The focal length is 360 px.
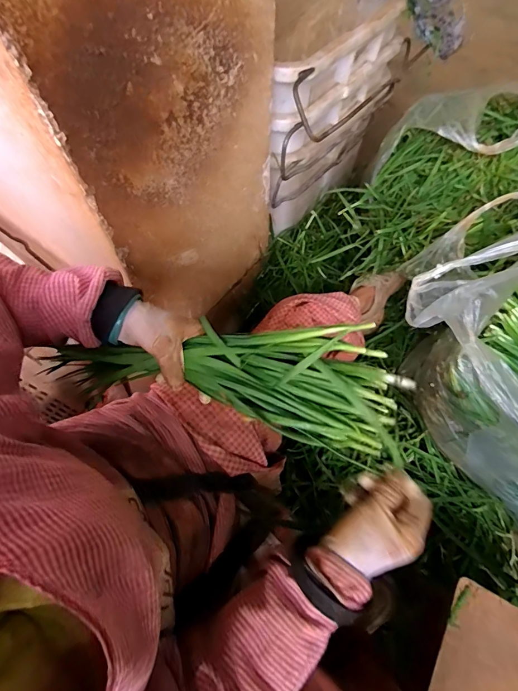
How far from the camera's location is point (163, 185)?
0.487m

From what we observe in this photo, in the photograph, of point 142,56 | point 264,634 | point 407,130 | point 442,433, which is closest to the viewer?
point 264,634

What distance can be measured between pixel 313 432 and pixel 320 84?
639mm

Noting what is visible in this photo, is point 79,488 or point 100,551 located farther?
point 79,488

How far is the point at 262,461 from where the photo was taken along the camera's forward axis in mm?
564

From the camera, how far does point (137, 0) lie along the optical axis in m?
0.339

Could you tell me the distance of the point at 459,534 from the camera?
26.94 inches

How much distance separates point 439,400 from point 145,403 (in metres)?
0.470

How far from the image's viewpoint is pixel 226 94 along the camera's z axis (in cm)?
50.2

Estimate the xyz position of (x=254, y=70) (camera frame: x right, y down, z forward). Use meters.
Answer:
(-0.007, -0.401, 0.528)

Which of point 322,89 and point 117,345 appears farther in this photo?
point 322,89

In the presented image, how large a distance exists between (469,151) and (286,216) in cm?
39.5

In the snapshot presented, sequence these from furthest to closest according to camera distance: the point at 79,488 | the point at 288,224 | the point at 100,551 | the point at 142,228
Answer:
1. the point at 288,224
2. the point at 142,228
3. the point at 79,488
4. the point at 100,551

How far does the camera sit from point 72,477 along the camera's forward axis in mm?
269

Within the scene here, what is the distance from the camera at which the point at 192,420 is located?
52.6 cm

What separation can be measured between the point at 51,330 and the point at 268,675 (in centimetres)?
36.7

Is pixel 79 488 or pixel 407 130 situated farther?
pixel 407 130

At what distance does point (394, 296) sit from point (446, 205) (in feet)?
0.772

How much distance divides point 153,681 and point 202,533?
15.0cm

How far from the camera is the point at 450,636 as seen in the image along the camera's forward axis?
1.472 feet

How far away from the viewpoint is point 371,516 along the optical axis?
32.7 cm

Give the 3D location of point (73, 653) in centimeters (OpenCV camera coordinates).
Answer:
(-11.2, 18.6, 21.9)

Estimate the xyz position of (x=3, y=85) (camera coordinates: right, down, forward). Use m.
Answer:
(-0.232, -0.236, 0.329)
